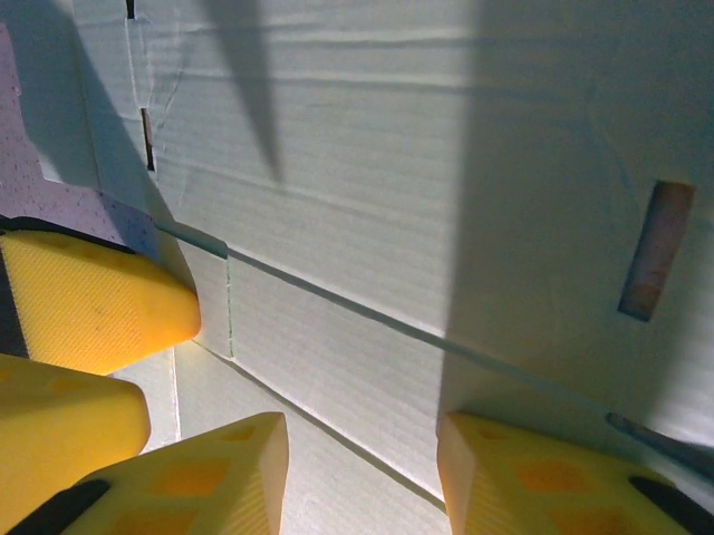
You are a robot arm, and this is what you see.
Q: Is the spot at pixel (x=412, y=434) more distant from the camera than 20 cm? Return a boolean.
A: False
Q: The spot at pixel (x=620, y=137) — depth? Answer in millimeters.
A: It's roughly 61 mm from the lens.
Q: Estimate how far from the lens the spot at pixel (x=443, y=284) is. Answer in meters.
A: 0.086 m or so.
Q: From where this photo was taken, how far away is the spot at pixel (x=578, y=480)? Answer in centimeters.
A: The spot at pixel (x=578, y=480) sits about 6.3 cm away.
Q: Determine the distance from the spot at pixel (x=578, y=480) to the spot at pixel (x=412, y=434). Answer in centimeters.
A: About 4.2 cm.
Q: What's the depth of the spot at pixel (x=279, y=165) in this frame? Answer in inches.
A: It's about 4.3 in away.
